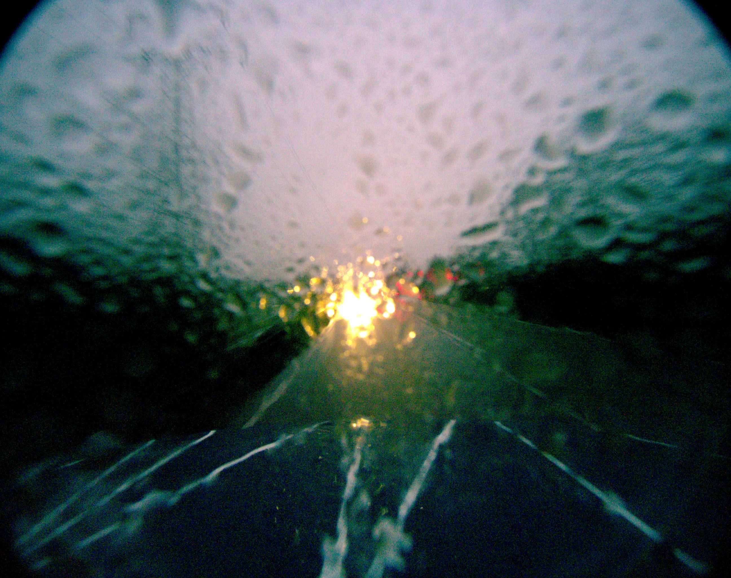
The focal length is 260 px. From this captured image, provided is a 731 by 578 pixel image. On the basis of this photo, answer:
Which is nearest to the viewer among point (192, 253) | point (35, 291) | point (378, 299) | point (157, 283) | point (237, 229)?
point (35, 291)

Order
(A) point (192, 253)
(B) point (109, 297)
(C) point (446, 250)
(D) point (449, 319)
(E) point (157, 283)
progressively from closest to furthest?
(B) point (109, 297)
(E) point (157, 283)
(A) point (192, 253)
(D) point (449, 319)
(C) point (446, 250)

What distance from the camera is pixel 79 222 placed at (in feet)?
18.2

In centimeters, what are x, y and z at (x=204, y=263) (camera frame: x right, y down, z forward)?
(-524, -92, 829)

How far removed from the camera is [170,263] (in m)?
7.11

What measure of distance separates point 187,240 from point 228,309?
249 cm

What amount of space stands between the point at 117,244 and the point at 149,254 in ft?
3.75

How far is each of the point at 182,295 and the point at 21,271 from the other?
2.94 m

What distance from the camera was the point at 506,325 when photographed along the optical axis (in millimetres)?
10349

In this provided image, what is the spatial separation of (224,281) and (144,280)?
2922 millimetres

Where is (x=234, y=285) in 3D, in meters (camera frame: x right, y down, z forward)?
(-5.40, -0.28, 10.45)

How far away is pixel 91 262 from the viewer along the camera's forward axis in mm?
5360

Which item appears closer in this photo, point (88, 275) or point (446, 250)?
point (88, 275)

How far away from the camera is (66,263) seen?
16.8 feet

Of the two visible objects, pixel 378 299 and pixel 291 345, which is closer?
pixel 291 345

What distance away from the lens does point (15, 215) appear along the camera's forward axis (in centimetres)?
459

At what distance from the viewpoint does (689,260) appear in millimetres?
8947

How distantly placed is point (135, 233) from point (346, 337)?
701cm

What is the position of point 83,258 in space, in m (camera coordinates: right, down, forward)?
(-6.03, -0.72, 5.46)

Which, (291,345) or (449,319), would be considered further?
(449,319)

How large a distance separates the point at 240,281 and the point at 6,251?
565cm

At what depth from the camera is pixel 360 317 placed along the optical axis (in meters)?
2.79

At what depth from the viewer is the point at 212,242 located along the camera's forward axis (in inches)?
396
